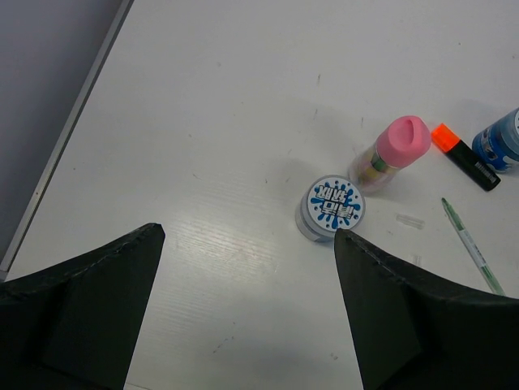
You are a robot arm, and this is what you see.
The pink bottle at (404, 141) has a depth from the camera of 288 mm.
